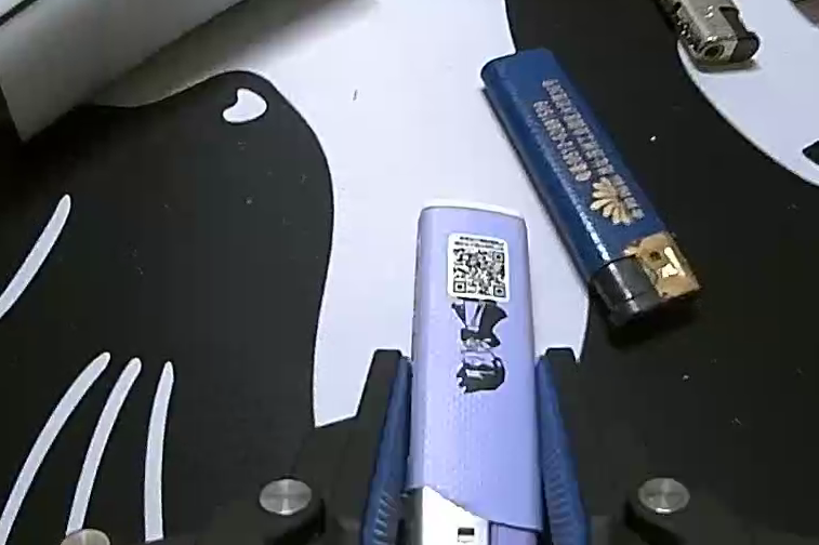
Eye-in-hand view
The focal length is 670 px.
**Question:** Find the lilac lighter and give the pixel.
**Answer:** (x=475, y=359)

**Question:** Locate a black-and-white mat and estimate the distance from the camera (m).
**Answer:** (x=150, y=240), 0.152 meters

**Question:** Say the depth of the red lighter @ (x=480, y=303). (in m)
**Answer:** This image doesn't seem to have a red lighter in it.

